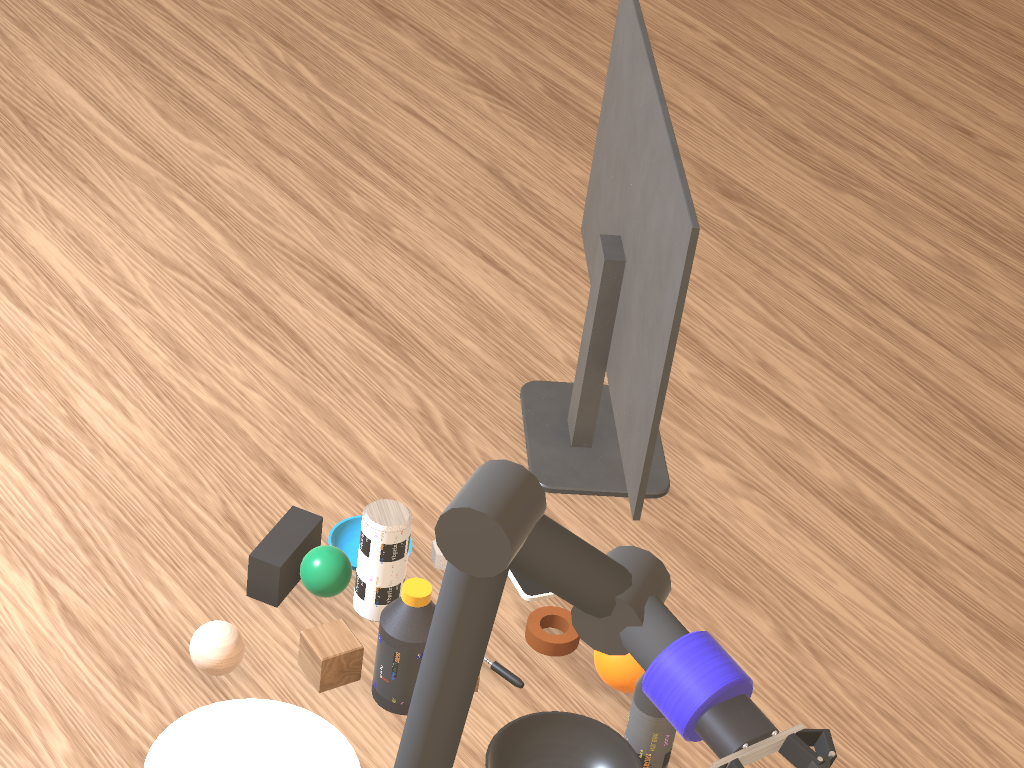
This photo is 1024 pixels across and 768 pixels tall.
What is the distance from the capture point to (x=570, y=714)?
2084mm

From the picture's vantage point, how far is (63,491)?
234.3cm

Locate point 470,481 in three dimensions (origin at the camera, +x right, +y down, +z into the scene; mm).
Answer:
(-31, 74, 1563)

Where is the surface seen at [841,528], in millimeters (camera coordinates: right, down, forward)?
(393, 172, 2466)

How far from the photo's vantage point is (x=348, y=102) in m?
3.184

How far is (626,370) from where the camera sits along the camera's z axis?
7.631 feet

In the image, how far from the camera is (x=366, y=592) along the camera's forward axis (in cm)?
220.6

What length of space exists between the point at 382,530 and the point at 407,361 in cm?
51.7

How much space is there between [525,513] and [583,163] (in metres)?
1.632

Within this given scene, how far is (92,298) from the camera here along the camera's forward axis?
104.88 inches

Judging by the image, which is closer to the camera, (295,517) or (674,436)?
(295,517)

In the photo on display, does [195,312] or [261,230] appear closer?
[195,312]

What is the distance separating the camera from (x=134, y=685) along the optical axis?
2.107m

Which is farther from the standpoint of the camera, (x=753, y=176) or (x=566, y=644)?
(x=753, y=176)

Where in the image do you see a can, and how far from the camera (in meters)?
(381, 556), 2.172 meters

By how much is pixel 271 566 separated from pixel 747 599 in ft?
1.780

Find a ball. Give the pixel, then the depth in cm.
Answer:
(325, 571), 221.6 cm

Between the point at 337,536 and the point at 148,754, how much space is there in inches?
15.71

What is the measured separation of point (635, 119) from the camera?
7.770 ft
